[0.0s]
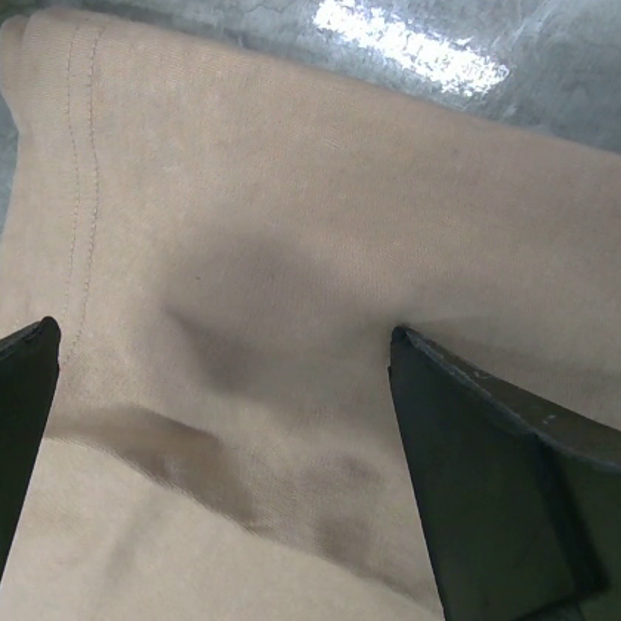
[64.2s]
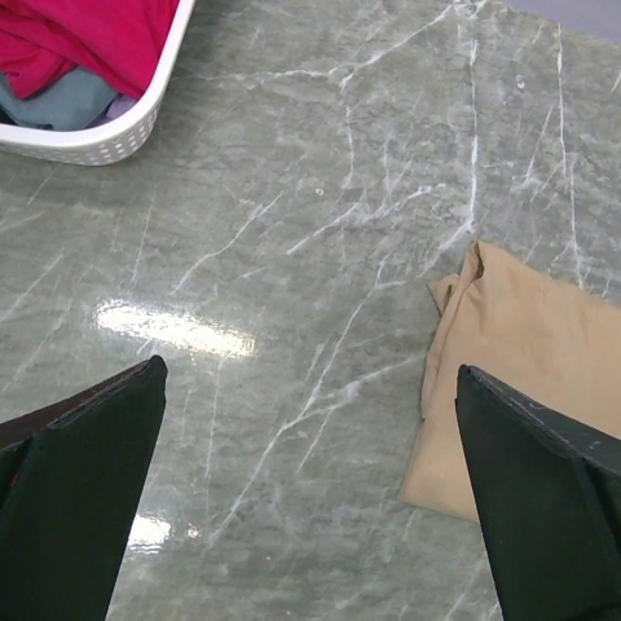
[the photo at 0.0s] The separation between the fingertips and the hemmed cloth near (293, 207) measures 39 mm.
